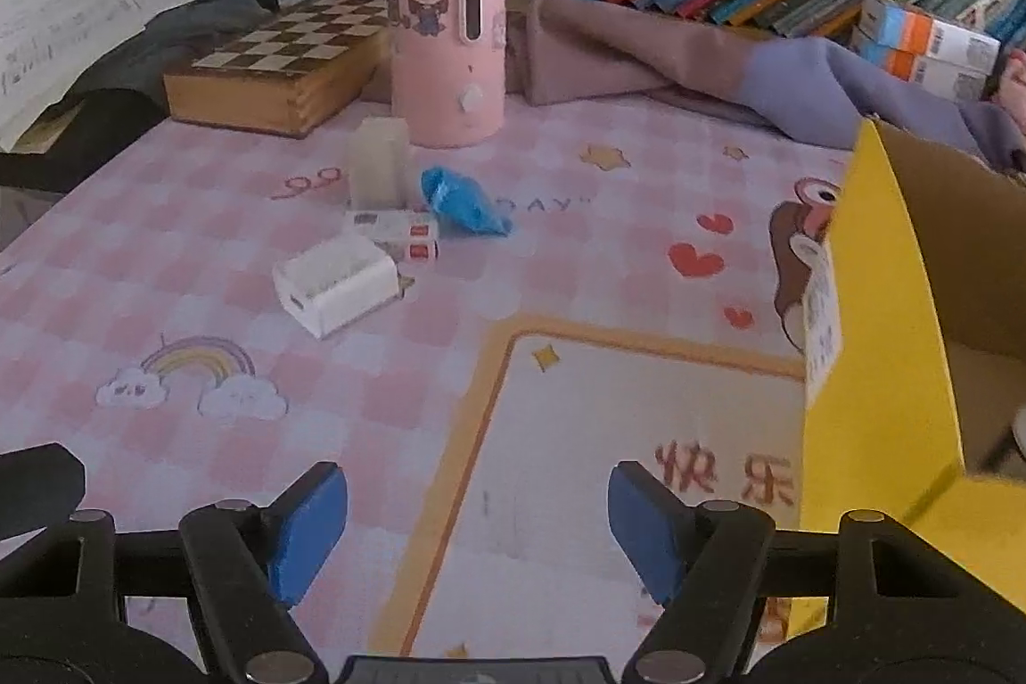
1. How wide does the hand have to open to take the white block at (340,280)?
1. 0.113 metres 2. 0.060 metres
2
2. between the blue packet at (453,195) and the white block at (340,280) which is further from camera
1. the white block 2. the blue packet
2
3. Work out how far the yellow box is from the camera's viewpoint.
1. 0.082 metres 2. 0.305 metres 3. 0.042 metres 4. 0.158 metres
2
